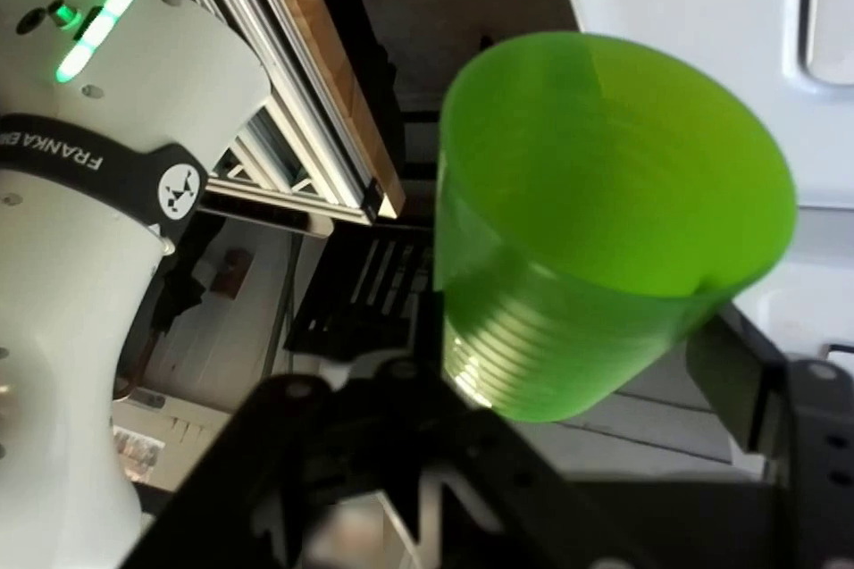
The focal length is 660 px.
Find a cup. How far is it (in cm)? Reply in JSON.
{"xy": [612, 172], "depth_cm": 17.0}
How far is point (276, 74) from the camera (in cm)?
48.7
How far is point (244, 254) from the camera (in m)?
1.936
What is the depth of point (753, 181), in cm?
14.4
